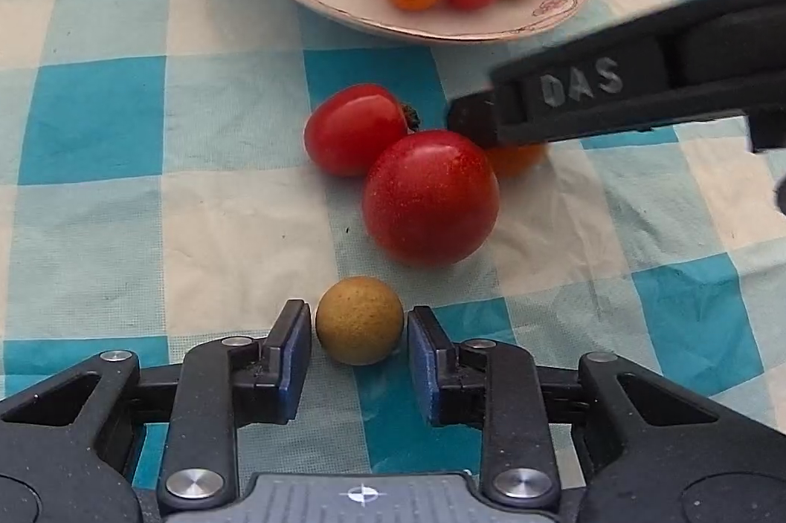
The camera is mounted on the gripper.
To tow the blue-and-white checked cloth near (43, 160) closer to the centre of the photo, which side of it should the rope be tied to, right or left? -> Right
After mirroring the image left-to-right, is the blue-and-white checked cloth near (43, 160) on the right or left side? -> Right
